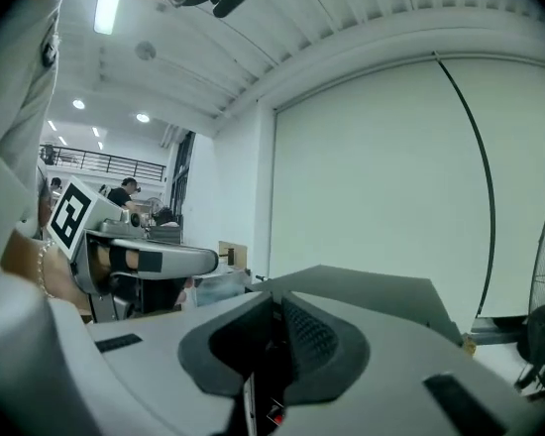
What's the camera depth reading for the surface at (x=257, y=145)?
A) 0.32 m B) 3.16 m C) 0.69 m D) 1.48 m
D)
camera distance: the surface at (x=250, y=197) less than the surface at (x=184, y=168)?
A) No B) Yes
B)
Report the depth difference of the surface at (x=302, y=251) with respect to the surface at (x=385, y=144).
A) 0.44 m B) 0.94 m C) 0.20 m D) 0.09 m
A)
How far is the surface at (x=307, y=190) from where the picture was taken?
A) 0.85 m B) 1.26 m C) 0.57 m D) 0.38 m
B)
